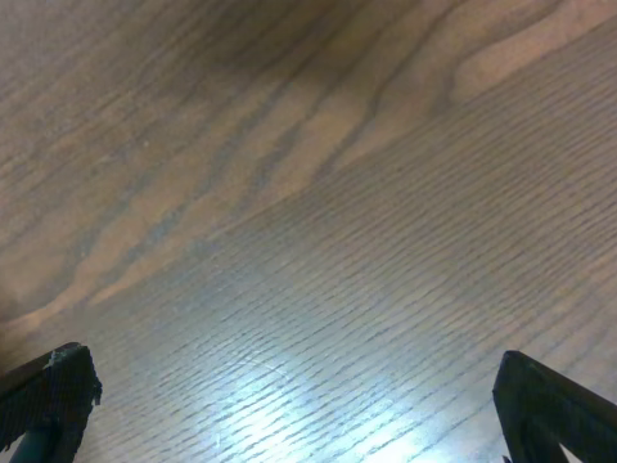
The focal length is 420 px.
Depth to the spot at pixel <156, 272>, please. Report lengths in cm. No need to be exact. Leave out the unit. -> 22
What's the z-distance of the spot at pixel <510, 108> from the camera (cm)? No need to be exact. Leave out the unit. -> 21
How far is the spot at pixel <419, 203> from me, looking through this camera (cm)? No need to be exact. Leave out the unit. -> 22
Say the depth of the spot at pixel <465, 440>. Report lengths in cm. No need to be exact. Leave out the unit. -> 23
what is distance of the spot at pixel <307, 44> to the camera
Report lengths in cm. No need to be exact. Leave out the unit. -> 21
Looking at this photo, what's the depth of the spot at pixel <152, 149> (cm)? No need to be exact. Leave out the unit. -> 21
